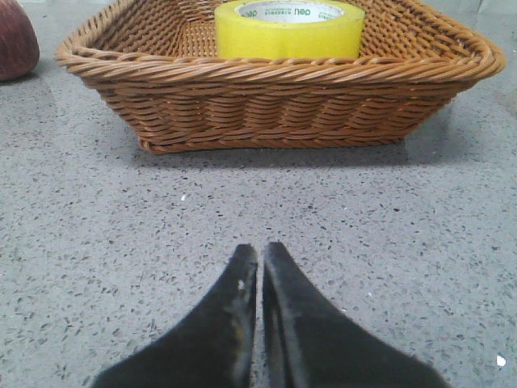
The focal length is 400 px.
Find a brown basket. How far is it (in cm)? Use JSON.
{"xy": [377, 94], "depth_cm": 21.1}
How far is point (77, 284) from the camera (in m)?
0.167
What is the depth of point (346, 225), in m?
0.200
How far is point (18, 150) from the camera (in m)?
0.252
